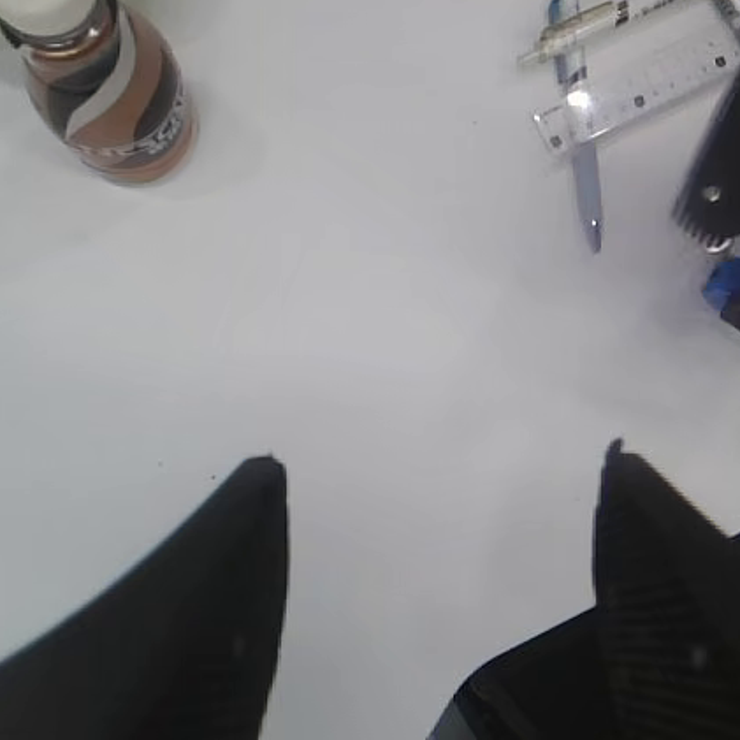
**Question:** How far should the end effector advance along its axis to be level with the beige pen near (572,32)? Tell me briefly.
**Answer:** Estimated 34.9cm.

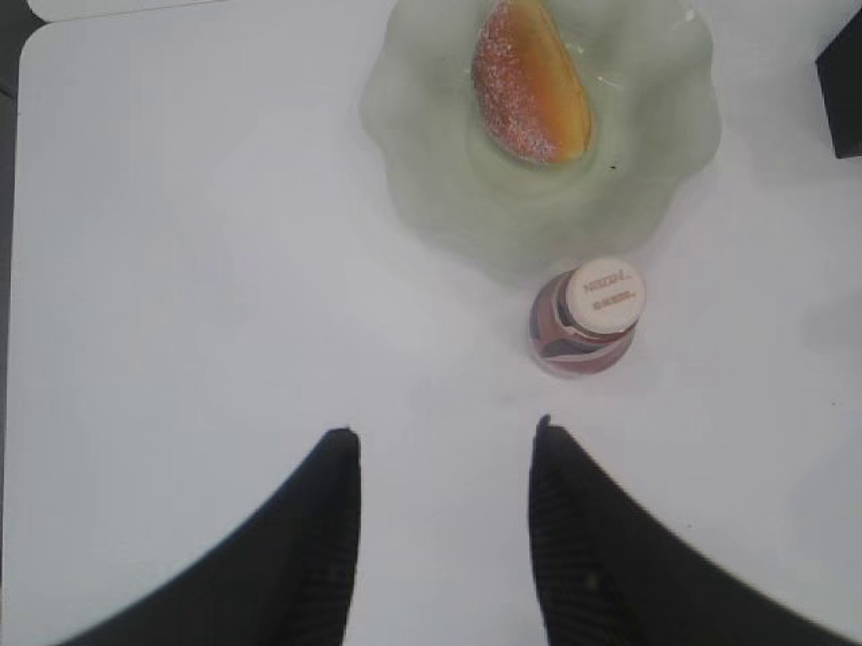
**Question:** How far should the end effector advance along its axis to be level with the bread near (531,97)? Tell me briefly.
**Answer:** Estimated 31.8cm.

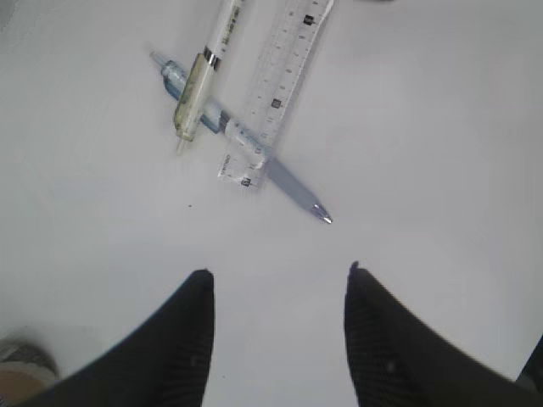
**Question:** How far should the end effector advance along its axis to be level with the grey pen near (217,120)? Tell me briefly.
**Answer:** Estimated 14.8cm.

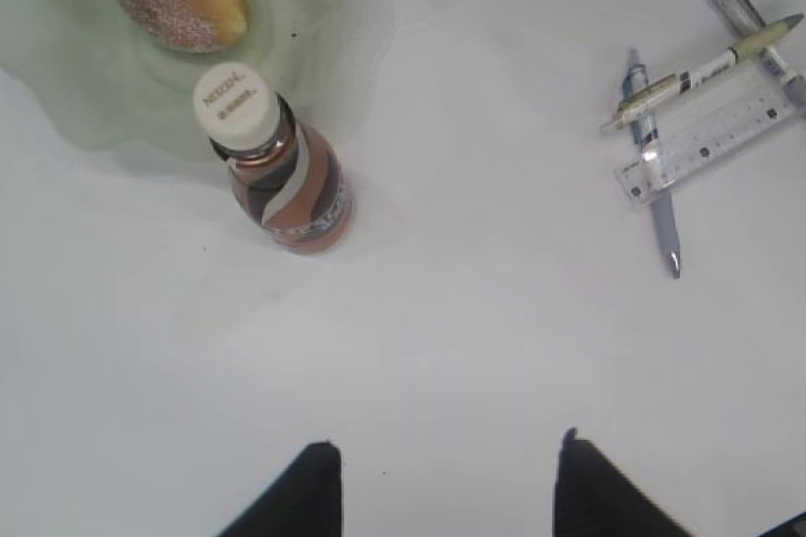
**Question:** How far should the end effector advance along its axis to be level with the grey pen near (791,83)? Tell me briefly.
**Answer:** Estimated 35.8cm.

